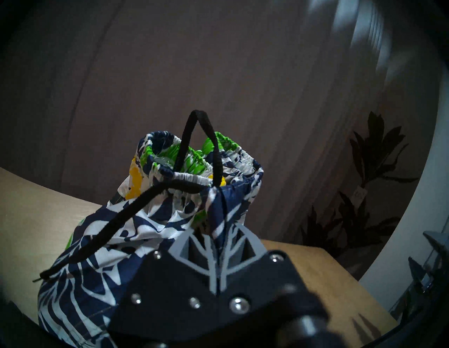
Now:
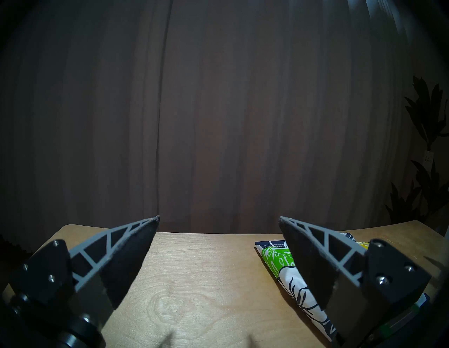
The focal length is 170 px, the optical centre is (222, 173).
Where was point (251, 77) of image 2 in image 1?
[198, 57]
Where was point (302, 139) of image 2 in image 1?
[234, 138]
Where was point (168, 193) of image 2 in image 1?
[75, 153]
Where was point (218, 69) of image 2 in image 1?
[167, 37]
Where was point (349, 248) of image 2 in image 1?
on the gripper
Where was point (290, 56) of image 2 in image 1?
[246, 51]
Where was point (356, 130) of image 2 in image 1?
[289, 147]
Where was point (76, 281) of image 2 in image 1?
on the gripper
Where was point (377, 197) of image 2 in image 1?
[295, 216]
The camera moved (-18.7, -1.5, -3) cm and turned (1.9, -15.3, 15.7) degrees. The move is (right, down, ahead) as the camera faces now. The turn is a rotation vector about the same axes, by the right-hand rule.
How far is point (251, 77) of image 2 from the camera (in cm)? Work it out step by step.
In image 1: (198, 57)
Lens distortion: too large to triangulate
Depth by eye ~ 80.7 cm
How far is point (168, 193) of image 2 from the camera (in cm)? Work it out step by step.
In image 1: (75, 153)
Lens distortion: too large to triangulate
Depth by eye ~ 88.2 cm
